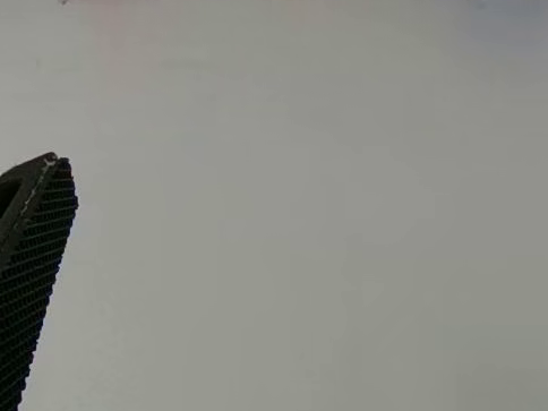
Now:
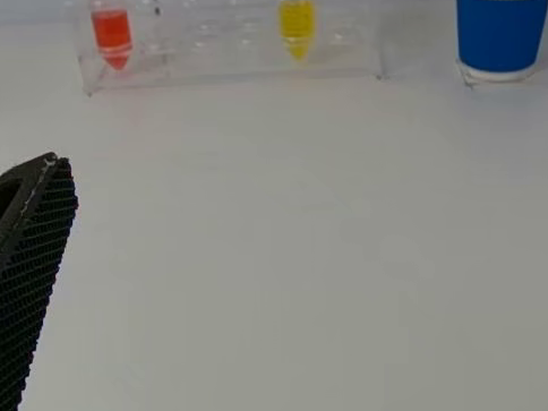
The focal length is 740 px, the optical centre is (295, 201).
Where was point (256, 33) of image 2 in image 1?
out of view
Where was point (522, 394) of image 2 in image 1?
[530, 322]
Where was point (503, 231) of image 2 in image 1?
[510, 148]
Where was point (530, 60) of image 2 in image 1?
out of view
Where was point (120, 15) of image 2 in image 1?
out of view
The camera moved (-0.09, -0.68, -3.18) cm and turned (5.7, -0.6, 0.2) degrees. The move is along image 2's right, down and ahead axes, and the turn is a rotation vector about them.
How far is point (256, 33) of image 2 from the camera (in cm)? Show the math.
In image 1: out of view, so can't triangulate
Depth ≈ 58.2 cm
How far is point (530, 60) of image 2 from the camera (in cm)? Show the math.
In image 1: out of view, so can't triangulate
Depth ≈ 55.9 cm
